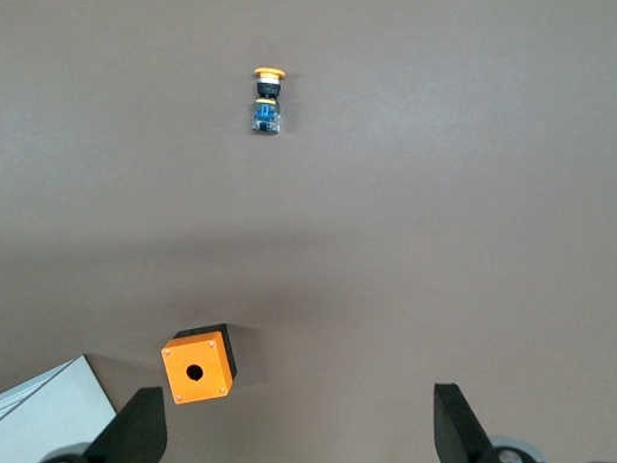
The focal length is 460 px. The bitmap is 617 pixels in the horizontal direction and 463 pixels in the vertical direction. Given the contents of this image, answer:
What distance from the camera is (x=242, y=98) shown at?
23.89 inches

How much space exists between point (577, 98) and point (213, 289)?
1.812 ft

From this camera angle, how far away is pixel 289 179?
0.619 meters

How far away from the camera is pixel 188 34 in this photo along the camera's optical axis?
0.599 meters

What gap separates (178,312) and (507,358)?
47.1 cm

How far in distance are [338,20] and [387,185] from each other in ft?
0.730

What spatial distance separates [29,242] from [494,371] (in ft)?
2.230

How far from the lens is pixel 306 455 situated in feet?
2.224

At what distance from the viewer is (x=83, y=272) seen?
2.145 feet

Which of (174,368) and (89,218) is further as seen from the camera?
(89,218)

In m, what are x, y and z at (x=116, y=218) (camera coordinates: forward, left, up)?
(0.640, 0.263, 0.018)

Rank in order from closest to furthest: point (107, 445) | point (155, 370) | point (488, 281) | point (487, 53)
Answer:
1. point (107, 445)
2. point (487, 53)
3. point (488, 281)
4. point (155, 370)

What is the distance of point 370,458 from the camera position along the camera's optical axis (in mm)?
673

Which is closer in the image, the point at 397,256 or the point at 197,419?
the point at 397,256

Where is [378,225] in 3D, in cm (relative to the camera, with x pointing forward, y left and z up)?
(62.1, -9.5, 0.8)

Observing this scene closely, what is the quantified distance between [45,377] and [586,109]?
0.812 m

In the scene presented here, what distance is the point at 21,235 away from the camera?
650mm

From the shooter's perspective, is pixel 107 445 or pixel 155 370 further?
pixel 155 370

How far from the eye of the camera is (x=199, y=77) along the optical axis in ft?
1.989

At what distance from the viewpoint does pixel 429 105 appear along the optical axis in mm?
594

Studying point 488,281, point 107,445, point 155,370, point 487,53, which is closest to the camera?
point 107,445

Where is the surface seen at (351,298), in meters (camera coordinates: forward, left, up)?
(0.638, -0.060, -0.094)

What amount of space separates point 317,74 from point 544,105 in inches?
11.84
